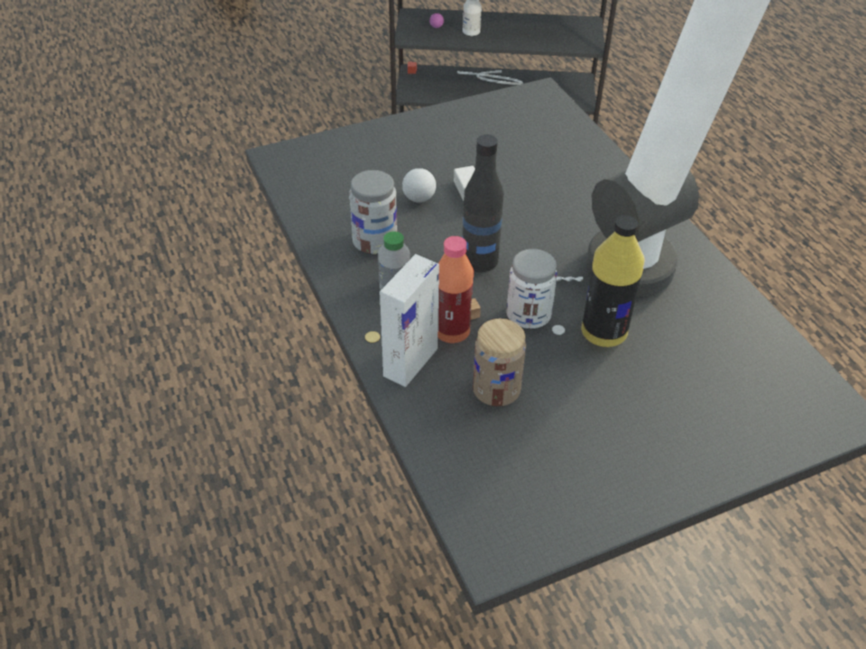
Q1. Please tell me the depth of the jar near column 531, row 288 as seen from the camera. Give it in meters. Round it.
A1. 1.3 m.

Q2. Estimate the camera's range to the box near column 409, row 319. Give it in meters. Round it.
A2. 1.2 m.

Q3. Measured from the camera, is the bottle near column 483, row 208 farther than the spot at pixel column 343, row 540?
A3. No.

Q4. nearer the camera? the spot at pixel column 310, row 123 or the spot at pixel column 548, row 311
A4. The spot at pixel column 548, row 311.

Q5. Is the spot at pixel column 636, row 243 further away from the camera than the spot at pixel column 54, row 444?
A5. No.

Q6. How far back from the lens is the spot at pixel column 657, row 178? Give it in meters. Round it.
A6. 1.3 m.

